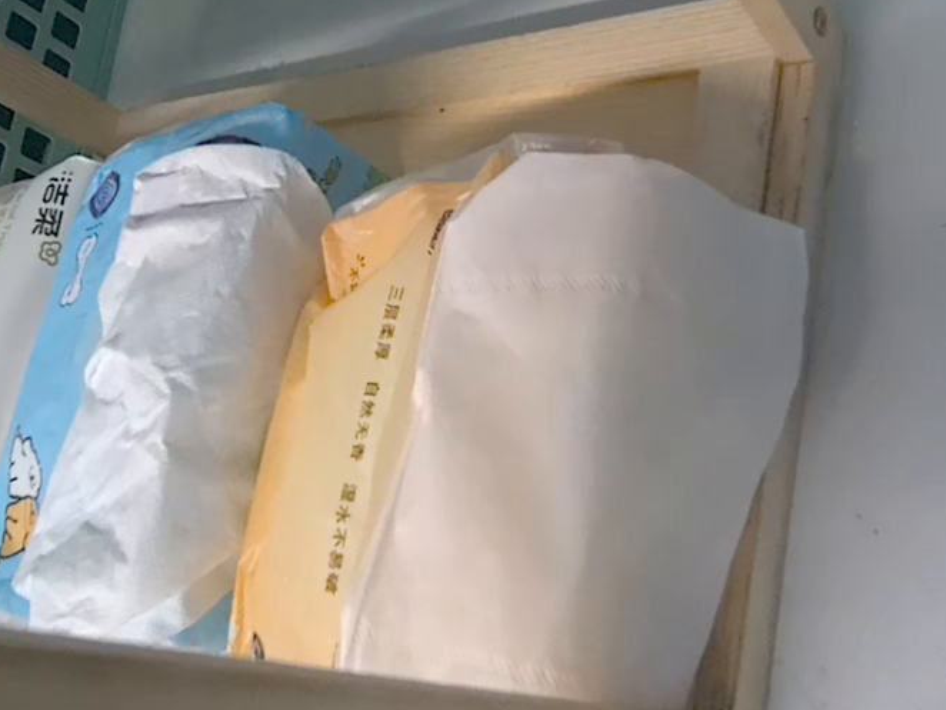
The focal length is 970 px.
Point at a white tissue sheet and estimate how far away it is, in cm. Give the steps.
Location: (605, 385)
Endpoints: (412, 391), (758, 481)
Span in the image = sqrt((758 - 412)^2 + (481 - 391)^2) = 358 px
Physical span: about 7.6 cm
Distance = focal length * physical span / span in the image = 970 * 7.6 / 358 = 20.6 cm
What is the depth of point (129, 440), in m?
0.231
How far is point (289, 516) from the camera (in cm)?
21.5
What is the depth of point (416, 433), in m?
0.201
